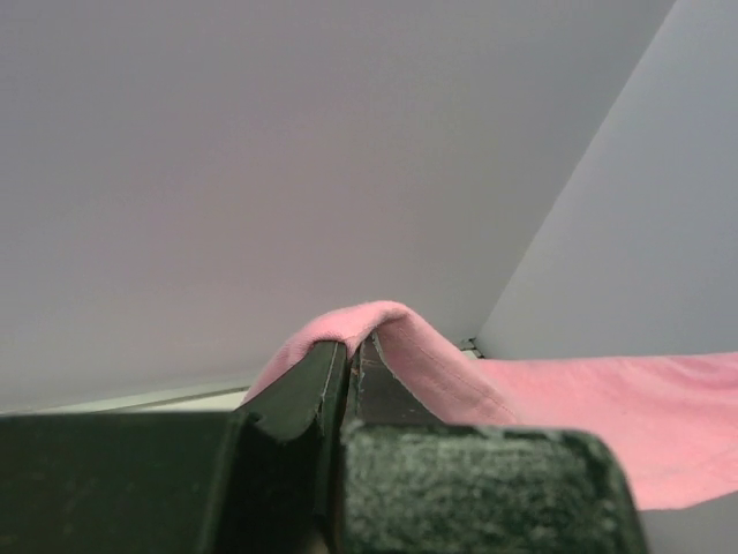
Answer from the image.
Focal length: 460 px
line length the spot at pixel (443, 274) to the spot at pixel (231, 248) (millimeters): 449
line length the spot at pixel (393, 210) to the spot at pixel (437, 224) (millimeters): 111
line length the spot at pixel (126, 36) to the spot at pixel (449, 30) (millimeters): 386
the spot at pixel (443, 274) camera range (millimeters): 927
